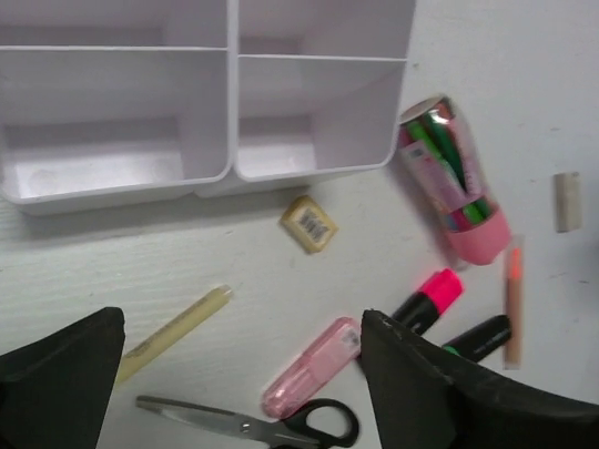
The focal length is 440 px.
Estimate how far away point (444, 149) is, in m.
0.295
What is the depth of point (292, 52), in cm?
28.6
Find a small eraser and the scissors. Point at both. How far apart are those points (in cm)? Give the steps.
Small eraser: pixel (304, 218), depth ≈ 28.2 cm
Scissors: pixel (292, 438), depth ≈ 28.9 cm
Gap in the image plane ≈ 14.5 cm
Depth gap = 28.9 - 28.2 = 0.7 cm
Distance = √(gap in the image plane² + depth gap²) = √(14.5² + 0.7²) = 14.5 cm
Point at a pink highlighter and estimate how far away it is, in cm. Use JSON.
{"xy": [336, 346], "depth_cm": 29.4}
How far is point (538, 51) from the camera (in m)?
0.397
